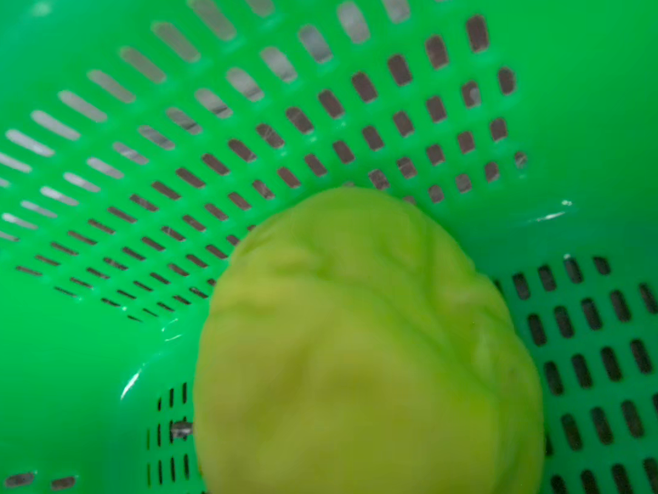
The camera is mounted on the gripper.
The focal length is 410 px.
**What's the range from the camera to the spot at (x=236, y=443)?**
7.1cm

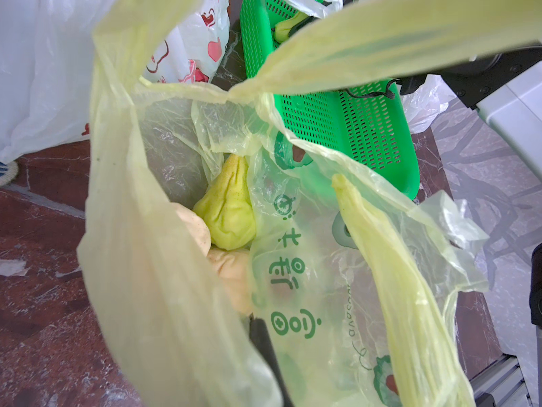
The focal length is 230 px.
**What's the range from the camera to the spot at (x=76, y=127)?**
15.7cm

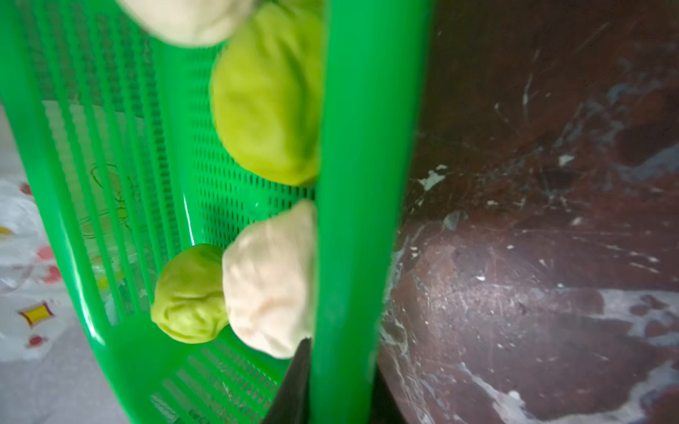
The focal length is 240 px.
**What's the range from the camera to the spot at (x=511, y=337)?**
12.6cm

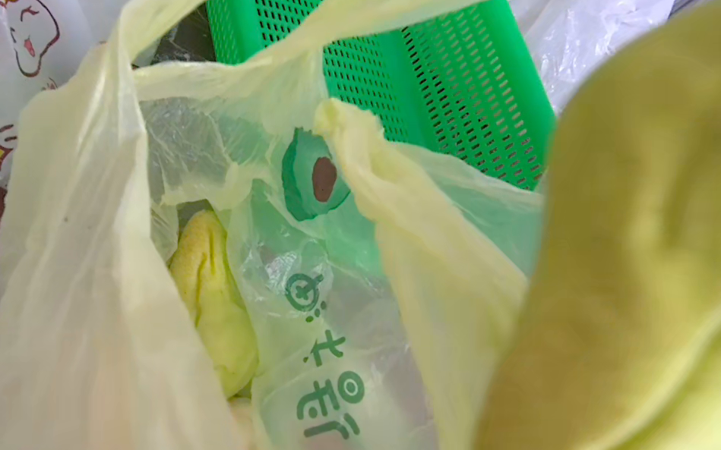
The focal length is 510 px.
**What's the range from the camera to the spot at (x=14, y=127)?**
22.6cm

